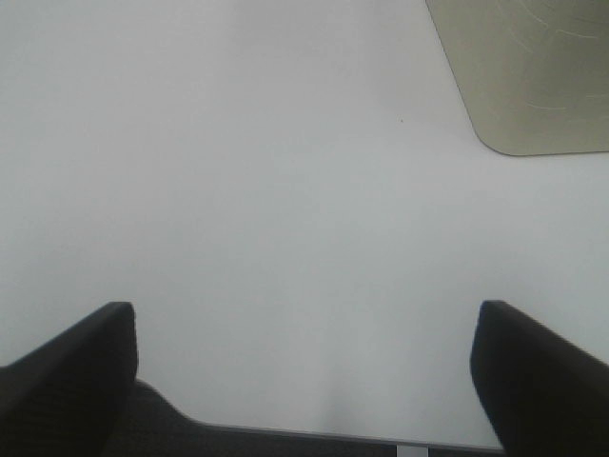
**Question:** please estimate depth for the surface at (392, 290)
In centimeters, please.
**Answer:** 34.7

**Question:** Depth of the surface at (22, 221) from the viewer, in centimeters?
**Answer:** 37.6

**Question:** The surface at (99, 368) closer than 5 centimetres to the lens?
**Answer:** nope

